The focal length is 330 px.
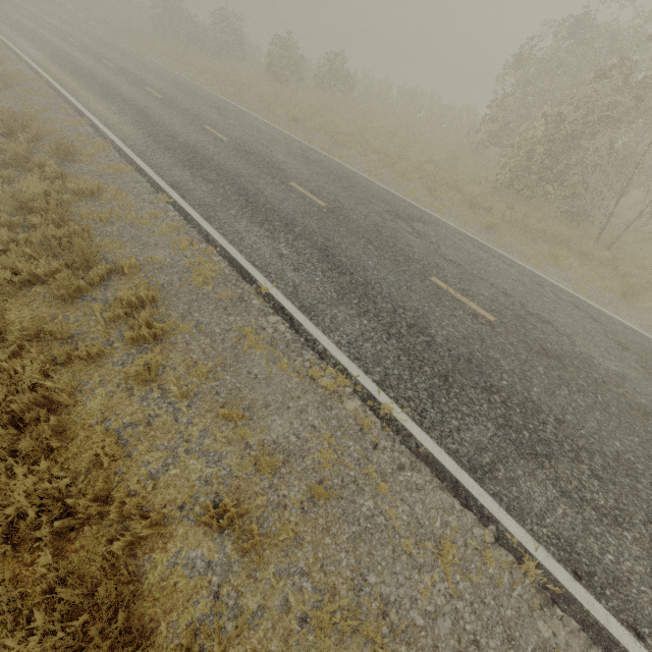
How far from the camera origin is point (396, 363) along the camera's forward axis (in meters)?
5.95

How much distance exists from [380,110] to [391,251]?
717 inches

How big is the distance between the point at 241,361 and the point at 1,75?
18877mm

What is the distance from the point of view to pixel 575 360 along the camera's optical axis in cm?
678

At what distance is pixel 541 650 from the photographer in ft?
11.7

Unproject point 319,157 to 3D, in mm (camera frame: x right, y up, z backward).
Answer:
(-272, 6921, -13383)

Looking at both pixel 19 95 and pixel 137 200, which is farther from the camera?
pixel 19 95

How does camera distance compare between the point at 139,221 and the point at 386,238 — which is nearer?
the point at 139,221

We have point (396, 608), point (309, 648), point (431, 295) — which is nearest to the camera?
point (309, 648)

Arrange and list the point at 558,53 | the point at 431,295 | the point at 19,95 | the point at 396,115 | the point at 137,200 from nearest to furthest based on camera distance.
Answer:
the point at 431,295 → the point at 137,200 → the point at 19,95 → the point at 558,53 → the point at 396,115

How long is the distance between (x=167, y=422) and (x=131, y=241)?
192 inches

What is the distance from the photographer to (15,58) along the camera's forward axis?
16688 millimetres

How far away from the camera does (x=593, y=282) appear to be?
10.1 meters

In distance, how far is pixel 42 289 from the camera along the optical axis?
239 inches

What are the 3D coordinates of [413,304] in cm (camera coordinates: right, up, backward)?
(193, 48, -721)

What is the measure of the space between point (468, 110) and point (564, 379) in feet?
74.4

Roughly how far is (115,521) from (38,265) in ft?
16.6

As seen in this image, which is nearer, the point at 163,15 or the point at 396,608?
the point at 396,608

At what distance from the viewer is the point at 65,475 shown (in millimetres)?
3955

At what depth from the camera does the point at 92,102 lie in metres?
13.4

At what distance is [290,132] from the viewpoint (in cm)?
1519
